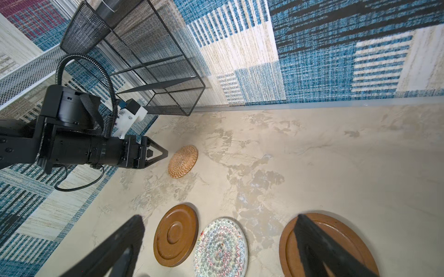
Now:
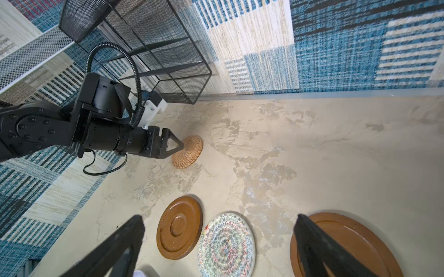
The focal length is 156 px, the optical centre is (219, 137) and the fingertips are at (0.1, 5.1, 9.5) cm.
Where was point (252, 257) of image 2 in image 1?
[245, 258]
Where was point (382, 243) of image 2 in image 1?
[359, 238]
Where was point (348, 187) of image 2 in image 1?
[330, 189]
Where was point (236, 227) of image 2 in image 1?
[230, 232]
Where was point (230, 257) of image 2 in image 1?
[225, 260]
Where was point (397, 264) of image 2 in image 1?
[371, 256]
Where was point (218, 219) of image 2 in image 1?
[213, 225]
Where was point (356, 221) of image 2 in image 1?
[336, 219]
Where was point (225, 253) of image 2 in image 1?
[219, 257]
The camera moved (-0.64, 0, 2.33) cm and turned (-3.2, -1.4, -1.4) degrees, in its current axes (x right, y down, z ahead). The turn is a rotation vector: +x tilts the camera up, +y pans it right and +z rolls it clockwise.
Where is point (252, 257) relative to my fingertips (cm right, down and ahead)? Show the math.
In image 1: (245, 258)
Lens distortion: small
With the camera's turn undone = (245, 258) rotated by (3.2, 1.4, 1.4) degrees = (245, 246)
Parallax in y = 246 - 257 = -11 px
Pixels from centre = 246 - 137 = 109 px
Depth = (focal length * move down - pixels from centre * move ahead) / parallax = (156 * 0 - 109 * 2.33) / (-11) = (0 - 253.97) / (-11) = -253.97 / (-11) = 23.1 cm
Right of the camera ≈ 5.0 cm
Down from the camera ≈ 16.6 cm
Offset = (right, down, depth) - fingertips = (5.0, 16.6, 23.1) - (0.1, 5.1, 9.5) = (4.9, 11.5, 13.6) cm
Is that point where the fingertips would close? no
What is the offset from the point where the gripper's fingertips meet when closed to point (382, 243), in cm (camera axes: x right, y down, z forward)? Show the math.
In image 1: (359, 238)
Lens distortion: small
With the camera's turn undone = (359, 238) rotated by (3.2, 1.4, 1.4) degrees = (359, 231)
Parallax in x = 359 - 382 = -23 px
Pixels from centre = 359 - 219 = 140 px
Depth = (focal length * move right - pixels from centre * move ahead) / parallax = (156 * (-0.64) - 140 * 2.33) / (-23) = (-99.84 - 326.2) / (-23) = -426.04 / (-23) = 18.5 cm
Right of the camera ≈ 19.4 cm
Down from the camera ≈ 11.8 cm
Offset = (right, down, depth) - fingertips = (19.4, 11.8, 18.5) - (0.1, 5.1, 9.5) = (19.3, 6.7, 9.0) cm
Is that point where the fingertips would close? no
